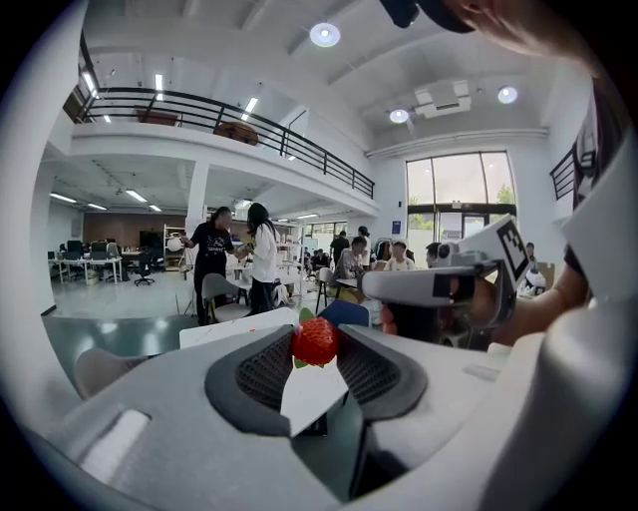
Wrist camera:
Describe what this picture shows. A gripper with dark, textured fingers holds a red strawberry in a bright, high-ceilinged room with people, tables and chairs, and a railed balcony above.
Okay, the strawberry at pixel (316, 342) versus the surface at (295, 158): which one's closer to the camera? strawberry at pixel (316, 342)
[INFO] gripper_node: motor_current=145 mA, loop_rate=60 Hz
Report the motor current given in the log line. The motor current is 145 mA.
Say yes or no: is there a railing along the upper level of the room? Yes, a dark railing runs along the upper level.
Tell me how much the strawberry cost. The photo can't show what the strawberry cost, so I can't tell.
